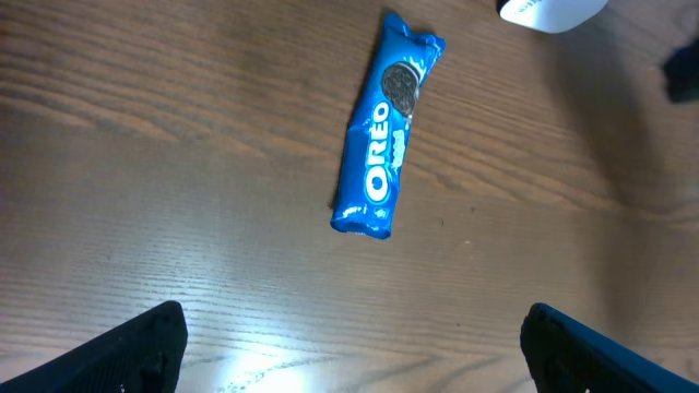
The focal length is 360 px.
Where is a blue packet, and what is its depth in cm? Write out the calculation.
Position in the image: (411, 50)
Opposite edges: (354, 232), (412, 33)
Span in the image = √((412 - 354)² + (232 - 33)²) = 207 px
True span ≈ 18.7 cm
Distance from the camera = focal length · true span / span in the image = 360 · 18.7 / 207 = 32.5 cm
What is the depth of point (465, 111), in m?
0.36
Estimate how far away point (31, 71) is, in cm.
26.0
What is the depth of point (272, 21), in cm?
30.4
